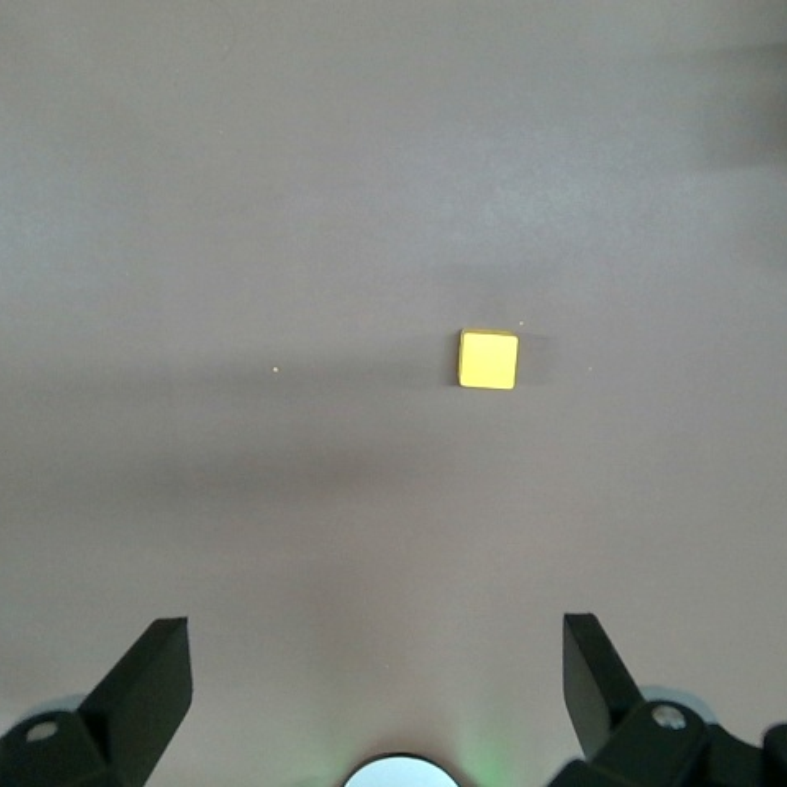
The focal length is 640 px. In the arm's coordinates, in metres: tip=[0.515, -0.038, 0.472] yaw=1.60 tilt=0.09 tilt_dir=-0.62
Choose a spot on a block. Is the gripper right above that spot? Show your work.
Block: pixel (487, 359)
Where the gripper would land: (428, 367)
Gap right in the image ≈ 0.056 m
Gap up in the image ≈ 0.013 m
Image right, in the arm's axes = (cos(yaw), sin(yaw)) = (cos(1.60), sin(1.60)) = (-0.029, 1.000)
Image up, in the arm's axes = (-sin(yaw), cos(yaw)) = (-1.000, -0.029)
Move = gap right · image right + gap up · image up = 0.056 · (-0.029, 1.000) + 0.013 · (-1.000, -0.029) = (-0.015, 0.056) m
Goal = tip + move = (0.515, -0.038) + (-0.015, 0.056) = (0.500, 0.018) m
Distance to move = √((-0.015)² + 0.056²) = 0.058 m
Lined up (within 0.02 m)? 0.058 ≥ 0.02, so no
